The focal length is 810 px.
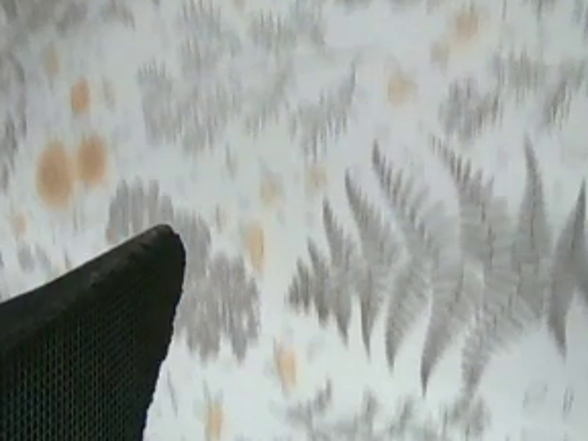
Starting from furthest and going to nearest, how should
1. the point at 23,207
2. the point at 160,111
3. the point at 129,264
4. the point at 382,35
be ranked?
1. the point at 23,207
2. the point at 160,111
3. the point at 382,35
4. the point at 129,264

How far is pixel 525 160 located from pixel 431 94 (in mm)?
49

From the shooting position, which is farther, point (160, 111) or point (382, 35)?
point (160, 111)

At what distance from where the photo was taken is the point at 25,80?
1.739ft

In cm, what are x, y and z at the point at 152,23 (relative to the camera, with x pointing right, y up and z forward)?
(-7.5, 10.6, 43.7)

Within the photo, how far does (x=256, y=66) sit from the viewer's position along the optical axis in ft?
1.26

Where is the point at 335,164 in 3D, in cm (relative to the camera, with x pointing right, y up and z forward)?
(1.9, 2.5, 35.3)

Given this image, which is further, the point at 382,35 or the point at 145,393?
the point at 382,35

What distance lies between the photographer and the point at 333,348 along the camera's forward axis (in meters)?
0.36

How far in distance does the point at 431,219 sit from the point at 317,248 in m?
0.07

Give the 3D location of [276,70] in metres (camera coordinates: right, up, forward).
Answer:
(-0.008, 0.070, 0.374)

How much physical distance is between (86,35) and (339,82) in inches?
7.81

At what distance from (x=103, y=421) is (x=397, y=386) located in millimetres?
233

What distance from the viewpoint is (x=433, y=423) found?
1.073ft

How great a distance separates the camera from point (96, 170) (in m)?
0.48

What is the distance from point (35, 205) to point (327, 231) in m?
0.24

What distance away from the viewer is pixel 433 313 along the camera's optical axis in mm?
323

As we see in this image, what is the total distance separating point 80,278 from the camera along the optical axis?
0.401ft

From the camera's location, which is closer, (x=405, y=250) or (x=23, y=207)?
(x=405, y=250)

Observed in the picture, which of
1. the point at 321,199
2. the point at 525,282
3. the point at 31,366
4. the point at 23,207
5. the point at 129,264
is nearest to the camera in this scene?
the point at 31,366

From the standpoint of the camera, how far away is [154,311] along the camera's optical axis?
14.1cm

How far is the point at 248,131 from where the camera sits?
391 millimetres
